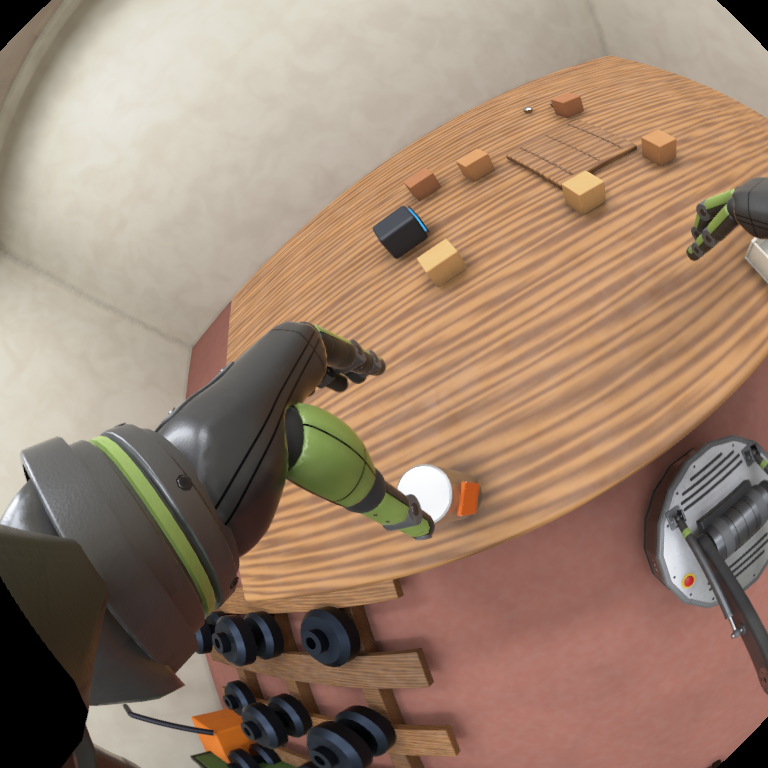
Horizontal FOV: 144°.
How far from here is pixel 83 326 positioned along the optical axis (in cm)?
222.4

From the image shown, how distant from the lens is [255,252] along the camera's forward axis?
2943 millimetres

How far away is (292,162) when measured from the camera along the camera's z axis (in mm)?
2272

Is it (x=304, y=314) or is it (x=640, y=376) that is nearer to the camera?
(x=640, y=376)

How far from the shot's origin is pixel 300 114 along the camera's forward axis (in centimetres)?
189.7

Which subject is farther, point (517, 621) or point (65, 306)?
point (65, 306)

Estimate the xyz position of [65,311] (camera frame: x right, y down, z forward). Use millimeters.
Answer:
(-3589, -817, 2029)

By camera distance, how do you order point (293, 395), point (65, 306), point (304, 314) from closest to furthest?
point (293, 395) → point (304, 314) → point (65, 306)

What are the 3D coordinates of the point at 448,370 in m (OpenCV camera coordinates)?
(0.101, -0.021, 0.470)

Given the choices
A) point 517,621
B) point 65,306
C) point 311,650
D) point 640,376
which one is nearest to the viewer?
point 640,376

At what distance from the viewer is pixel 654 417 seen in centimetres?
27.6

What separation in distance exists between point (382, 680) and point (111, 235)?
163.66 inches

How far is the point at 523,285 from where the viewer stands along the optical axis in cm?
44.1

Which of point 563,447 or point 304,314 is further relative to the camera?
point 304,314

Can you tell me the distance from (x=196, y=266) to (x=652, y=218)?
3689 mm

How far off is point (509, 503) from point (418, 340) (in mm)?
304

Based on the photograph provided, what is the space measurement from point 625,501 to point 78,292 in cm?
499.6

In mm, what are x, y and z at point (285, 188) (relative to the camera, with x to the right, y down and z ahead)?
(-966, -1917, 2472)

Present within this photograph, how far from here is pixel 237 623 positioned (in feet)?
3.535

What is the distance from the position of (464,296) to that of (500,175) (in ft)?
1.151

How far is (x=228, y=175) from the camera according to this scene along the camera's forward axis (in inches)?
84.65

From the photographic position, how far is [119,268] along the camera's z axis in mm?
2350

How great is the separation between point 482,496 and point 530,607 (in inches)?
36.03
